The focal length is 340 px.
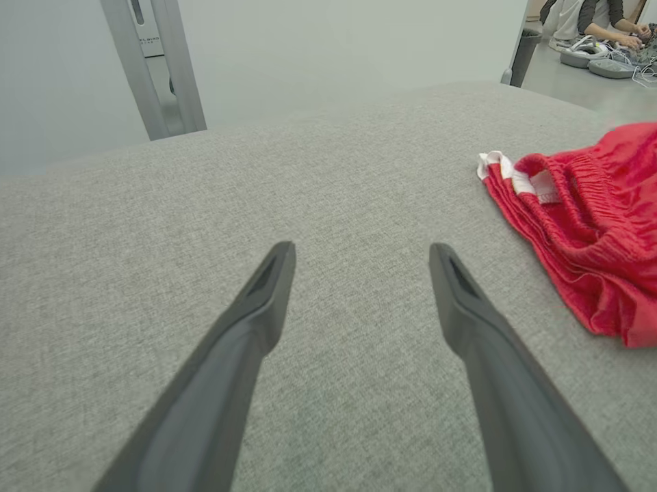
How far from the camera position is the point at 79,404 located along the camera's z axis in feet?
0.421

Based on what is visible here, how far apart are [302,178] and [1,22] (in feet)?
1.580

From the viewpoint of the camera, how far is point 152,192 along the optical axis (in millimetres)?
232

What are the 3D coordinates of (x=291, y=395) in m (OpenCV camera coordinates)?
(-0.014, 0.058, 0.131)

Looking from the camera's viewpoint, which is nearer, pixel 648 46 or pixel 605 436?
pixel 605 436

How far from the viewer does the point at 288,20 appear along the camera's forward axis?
575mm

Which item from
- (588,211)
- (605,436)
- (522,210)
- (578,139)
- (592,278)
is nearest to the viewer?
(605,436)

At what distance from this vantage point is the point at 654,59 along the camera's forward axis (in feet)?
6.003

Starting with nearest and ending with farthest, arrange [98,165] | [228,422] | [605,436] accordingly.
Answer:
[228,422]
[605,436]
[98,165]

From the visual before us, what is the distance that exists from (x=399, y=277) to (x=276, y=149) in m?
0.168

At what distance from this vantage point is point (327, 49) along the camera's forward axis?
641 millimetres

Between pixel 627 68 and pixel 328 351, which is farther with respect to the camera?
pixel 627 68

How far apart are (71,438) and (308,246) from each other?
12.5 cm

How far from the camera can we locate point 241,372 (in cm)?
7.0

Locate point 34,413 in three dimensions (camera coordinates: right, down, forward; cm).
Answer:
(-10.8, 6.2, 12.6)

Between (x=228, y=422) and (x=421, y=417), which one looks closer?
(x=228, y=422)

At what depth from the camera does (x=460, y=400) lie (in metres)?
0.130

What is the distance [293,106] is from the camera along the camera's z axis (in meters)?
0.675

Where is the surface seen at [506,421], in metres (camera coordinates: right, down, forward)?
(0.033, 0.033, 0.060)

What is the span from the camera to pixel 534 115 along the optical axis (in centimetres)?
36.7

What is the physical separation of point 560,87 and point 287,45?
5.732 ft

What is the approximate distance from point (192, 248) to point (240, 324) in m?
0.126

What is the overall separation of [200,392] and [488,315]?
0.207 ft
